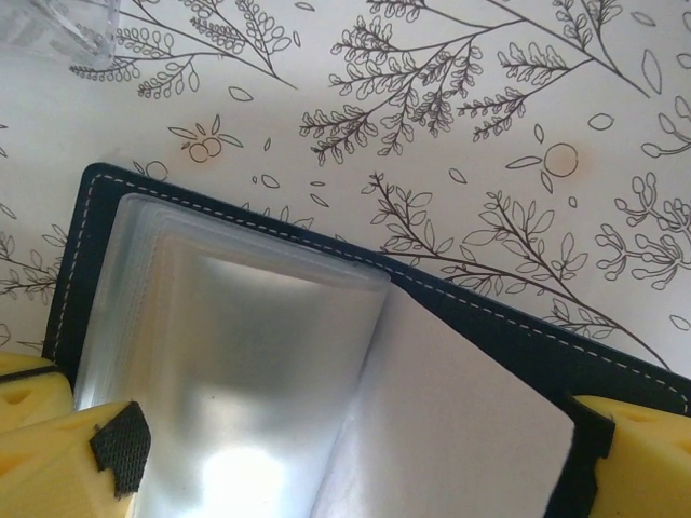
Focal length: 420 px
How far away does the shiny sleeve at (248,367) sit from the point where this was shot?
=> Around 0.101 meters.
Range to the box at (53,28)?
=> Around 0.107 meters.
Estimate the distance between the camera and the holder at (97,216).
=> Around 0.112 meters.
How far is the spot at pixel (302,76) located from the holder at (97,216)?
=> Around 0.066 meters.
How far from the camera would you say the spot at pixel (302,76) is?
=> Around 0.109 meters.
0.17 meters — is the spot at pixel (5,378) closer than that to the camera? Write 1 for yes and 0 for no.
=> 1
